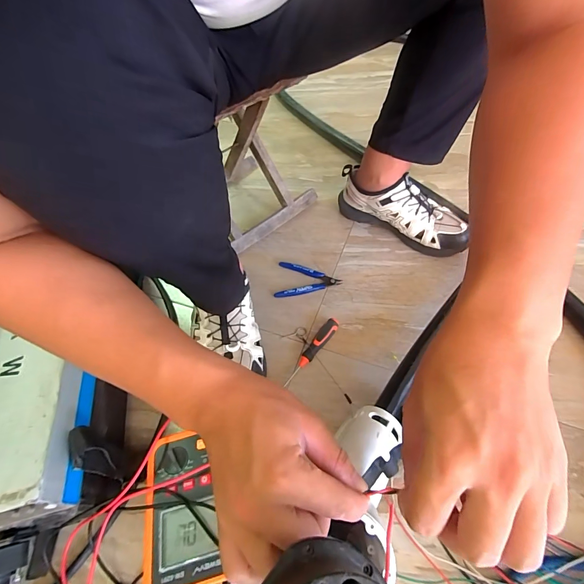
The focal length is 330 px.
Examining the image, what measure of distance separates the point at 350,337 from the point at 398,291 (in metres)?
0.131

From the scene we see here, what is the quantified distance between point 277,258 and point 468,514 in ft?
1.781

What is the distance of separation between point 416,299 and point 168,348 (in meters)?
0.456

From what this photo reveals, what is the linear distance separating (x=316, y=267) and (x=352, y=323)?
136 mm

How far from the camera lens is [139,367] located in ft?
0.789

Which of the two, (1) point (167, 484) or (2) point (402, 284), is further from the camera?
(2) point (402, 284)

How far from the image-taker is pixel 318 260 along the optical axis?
65.2 centimetres

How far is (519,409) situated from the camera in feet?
0.560

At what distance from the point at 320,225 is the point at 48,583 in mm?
678

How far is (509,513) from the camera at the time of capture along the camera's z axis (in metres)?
0.159

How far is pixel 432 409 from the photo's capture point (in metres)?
0.183

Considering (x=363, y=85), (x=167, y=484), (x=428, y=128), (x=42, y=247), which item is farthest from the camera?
(x=363, y=85)

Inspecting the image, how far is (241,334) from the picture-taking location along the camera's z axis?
0.508 metres

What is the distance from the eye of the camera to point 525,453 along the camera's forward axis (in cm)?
16.3

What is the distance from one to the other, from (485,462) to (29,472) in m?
0.397

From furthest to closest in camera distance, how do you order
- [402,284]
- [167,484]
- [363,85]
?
[363,85] > [402,284] > [167,484]

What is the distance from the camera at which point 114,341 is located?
0.246m

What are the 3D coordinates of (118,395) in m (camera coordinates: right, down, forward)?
(-0.246, 0.148, 0.499)

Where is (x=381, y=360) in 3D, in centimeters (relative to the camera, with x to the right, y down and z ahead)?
(14.3, 10.7, 52.1)

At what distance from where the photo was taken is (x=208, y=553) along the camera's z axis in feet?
1.205

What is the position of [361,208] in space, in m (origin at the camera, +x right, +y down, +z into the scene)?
(0.142, -0.169, 0.664)

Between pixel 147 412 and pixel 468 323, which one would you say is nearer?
pixel 468 323

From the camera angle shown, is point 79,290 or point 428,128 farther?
point 428,128
